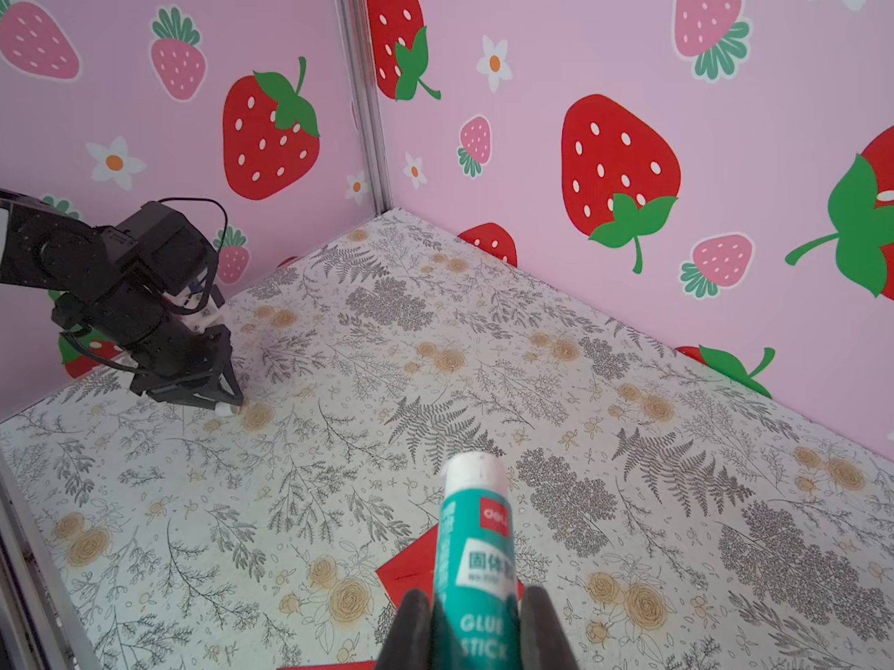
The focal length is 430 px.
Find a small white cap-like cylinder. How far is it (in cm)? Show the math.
Pixel: (473, 469)
Endpoints: (445, 475), (507, 475)
Size in pixels = 507 - 445 = 62 px
Actual size ≈ 1.6 cm
Distance from the camera = focal length · actual size / size in pixels = 430 · 1.6 / 62 = 11.1 cm
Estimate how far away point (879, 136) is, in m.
0.37
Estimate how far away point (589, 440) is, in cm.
52.1
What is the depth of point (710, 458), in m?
0.51
